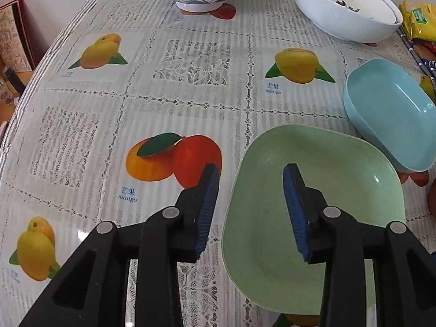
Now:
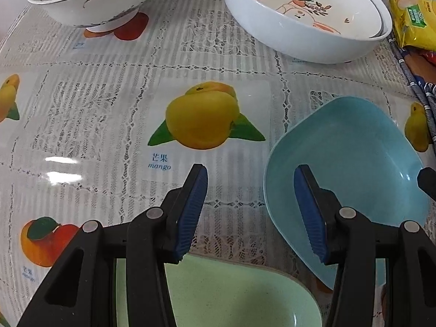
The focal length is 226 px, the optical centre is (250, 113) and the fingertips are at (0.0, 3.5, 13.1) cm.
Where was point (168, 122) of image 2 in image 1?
[277, 64]
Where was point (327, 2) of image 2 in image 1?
[357, 7]
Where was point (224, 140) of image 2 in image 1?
[312, 79]
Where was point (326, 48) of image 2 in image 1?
[366, 30]
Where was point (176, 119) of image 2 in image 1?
[283, 63]
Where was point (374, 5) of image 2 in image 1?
[389, 8]
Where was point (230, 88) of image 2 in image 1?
[310, 51]
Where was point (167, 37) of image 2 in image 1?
[255, 20]
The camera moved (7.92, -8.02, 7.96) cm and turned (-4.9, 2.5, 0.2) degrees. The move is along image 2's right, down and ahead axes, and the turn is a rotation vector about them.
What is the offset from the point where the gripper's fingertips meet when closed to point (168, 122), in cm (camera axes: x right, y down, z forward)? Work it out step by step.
In image 1: (277, 64)
Lens distortion: small
With the camera's turn undone = (277, 64) rotated by (4.9, -2.5, -0.2) degrees = (267, 44)
Parallax in x = 267 − 168 = 99 px
Pixels from centre = 267 − 250 = 17 px
Depth = (focal length × move right − pixels from centre × move ahead) ÷ parallax = (226 × 7.92 − 17 × 7.96) ÷ 99 = (1789.92 − 135.32) ÷ 99 = 1654.6 ÷ 99 = 16.7 cm
Right of the camera ≈ -6.4 cm
Down from the camera ≈ 0.7 cm
From the fingertips = (right, down, depth) − fingertips = (-6.4, 0.7, 16.7) − (0.0, 3.5, 13.1) = (-6.4, -2.8, 3.6) cm
Is that point where the fingertips would close? no
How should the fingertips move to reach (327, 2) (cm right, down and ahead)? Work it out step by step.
In image 1: (357, 7)
Lens distortion: too large to triangulate
Depth ≈ 26.7 cm
Right of the camera ≈ 10.4 cm
Down from the camera ≈ -14.9 cm
From the fingertips = (right, down, depth) − fingertips = (10.4, -14.9, 26.7) − (0.0, 3.5, 13.1) = (10.4, -18.4, 13.6) cm
Is that point where the fingertips would close? no
